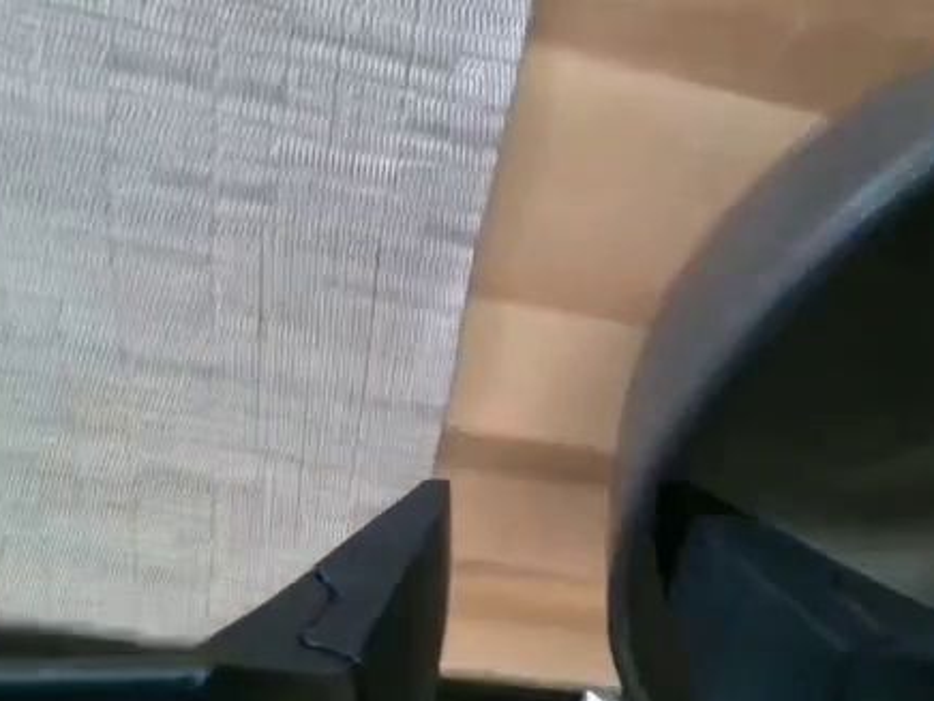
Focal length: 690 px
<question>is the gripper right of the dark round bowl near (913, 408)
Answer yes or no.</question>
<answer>No</answer>
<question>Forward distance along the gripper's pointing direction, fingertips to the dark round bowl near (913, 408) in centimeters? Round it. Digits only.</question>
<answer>4</answer>
